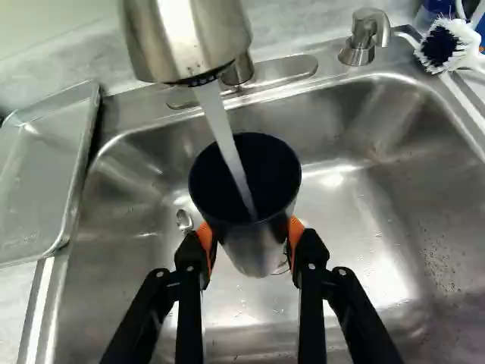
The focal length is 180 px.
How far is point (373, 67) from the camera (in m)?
0.279
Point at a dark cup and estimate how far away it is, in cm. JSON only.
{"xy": [275, 161], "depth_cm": 13.0}
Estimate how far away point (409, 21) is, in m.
0.307
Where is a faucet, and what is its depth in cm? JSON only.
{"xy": [191, 43], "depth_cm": 6.2}
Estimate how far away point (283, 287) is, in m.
0.372
